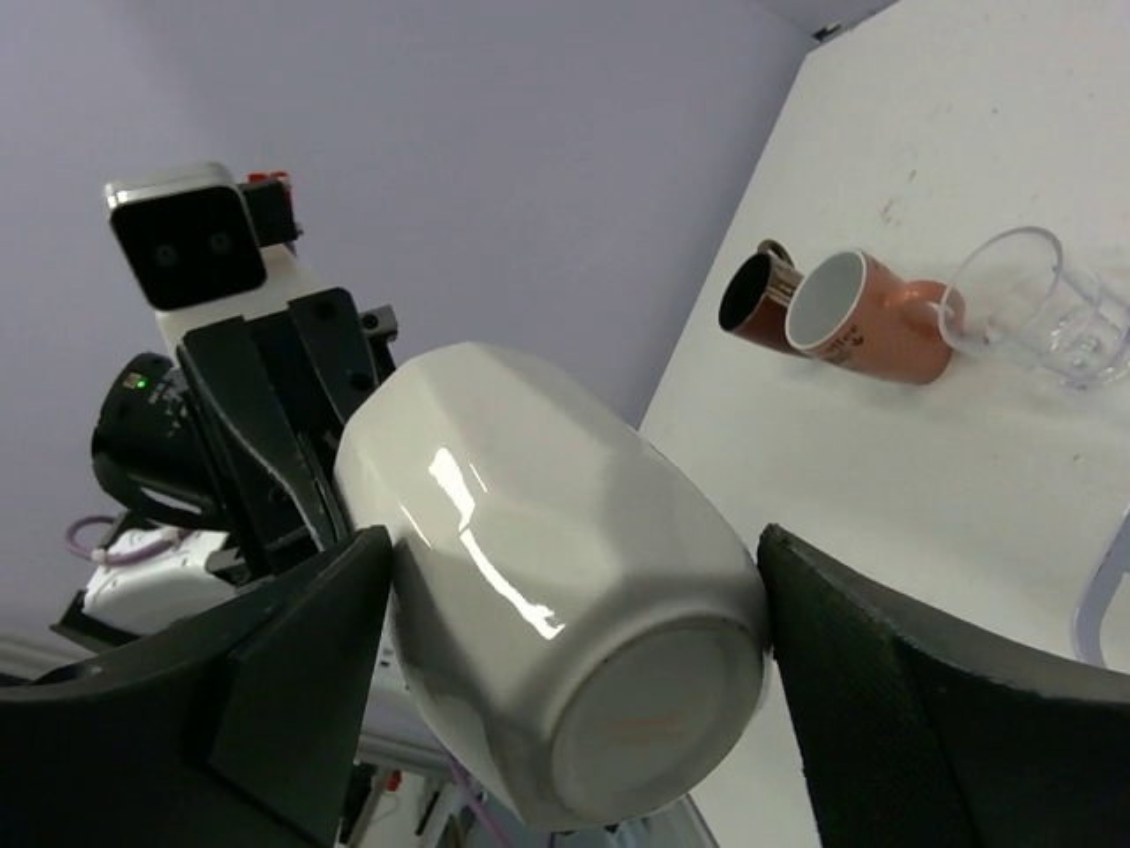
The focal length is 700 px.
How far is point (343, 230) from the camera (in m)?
0.775
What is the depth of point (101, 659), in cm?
7.5
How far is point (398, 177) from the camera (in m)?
0.777
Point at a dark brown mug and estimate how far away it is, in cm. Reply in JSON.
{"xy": [760, 292], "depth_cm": 53.5}
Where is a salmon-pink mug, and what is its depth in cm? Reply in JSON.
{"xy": [857, 317], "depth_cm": 39.4}
